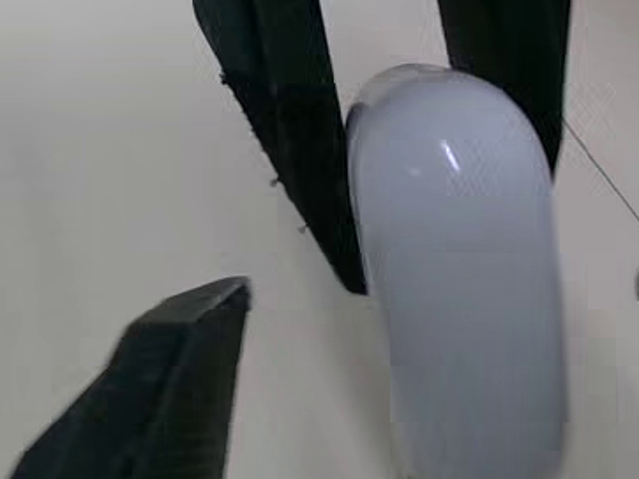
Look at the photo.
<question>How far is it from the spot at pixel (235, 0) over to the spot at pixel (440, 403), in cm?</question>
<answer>5.9 centimetres.</answer>
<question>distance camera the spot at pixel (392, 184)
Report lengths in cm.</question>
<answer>8.1 centimetres.</answer>
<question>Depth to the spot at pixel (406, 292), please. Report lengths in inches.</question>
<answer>3.2 inches.</answer>
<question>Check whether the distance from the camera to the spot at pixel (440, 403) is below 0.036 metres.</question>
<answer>No.</answer>
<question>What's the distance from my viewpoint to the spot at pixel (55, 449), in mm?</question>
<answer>66 millimetres.</answer>
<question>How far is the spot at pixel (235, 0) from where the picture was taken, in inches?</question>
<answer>3.7 inches.</answer>
